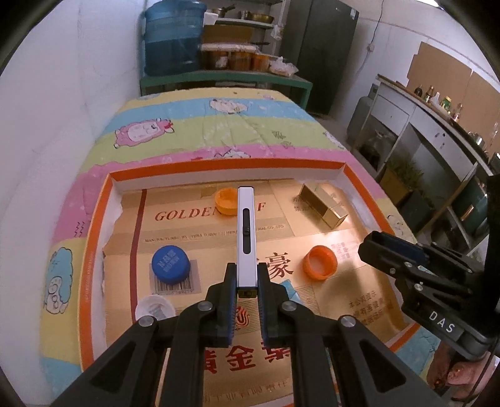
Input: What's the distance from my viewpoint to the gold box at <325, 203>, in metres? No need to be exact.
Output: 0.19
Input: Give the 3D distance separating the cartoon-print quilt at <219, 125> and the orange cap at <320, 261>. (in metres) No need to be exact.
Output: 0.28
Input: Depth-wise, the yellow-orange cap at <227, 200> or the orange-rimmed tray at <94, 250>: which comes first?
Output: orange-rimmed tray
